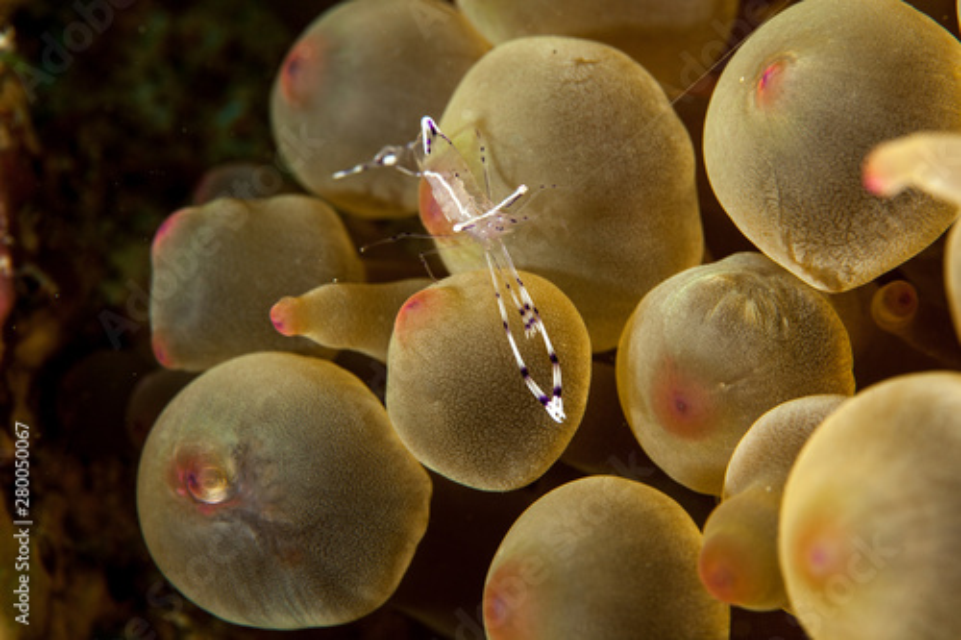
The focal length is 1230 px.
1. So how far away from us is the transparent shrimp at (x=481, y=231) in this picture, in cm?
11.0 cm.
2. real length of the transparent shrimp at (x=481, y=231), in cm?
3.0 cm.
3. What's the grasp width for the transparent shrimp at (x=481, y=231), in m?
0.007 m.
